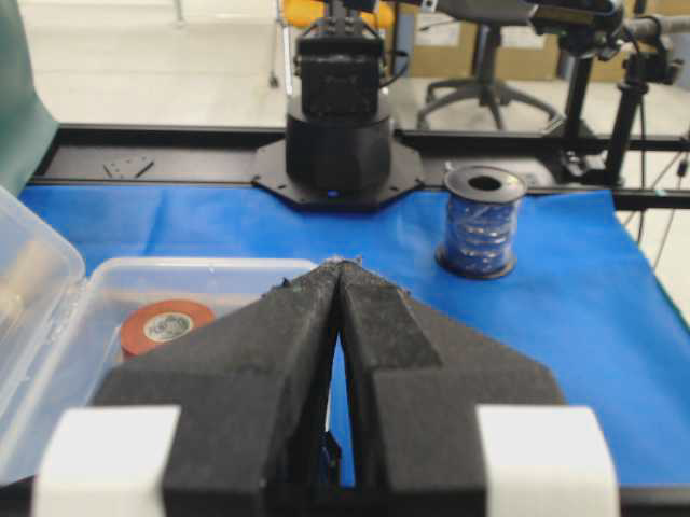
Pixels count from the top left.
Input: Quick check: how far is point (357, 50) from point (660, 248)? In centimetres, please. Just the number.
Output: 187
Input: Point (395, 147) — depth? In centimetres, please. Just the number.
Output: 82
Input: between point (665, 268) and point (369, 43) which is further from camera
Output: point (665, 268)
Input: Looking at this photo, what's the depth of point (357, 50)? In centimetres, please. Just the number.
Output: 66
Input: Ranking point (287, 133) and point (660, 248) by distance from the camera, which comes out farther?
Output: point (660, 248)
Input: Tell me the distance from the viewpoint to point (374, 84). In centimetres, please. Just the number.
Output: 68
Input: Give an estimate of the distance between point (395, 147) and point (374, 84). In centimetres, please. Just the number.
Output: 15
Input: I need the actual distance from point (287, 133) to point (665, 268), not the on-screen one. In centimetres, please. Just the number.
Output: 181
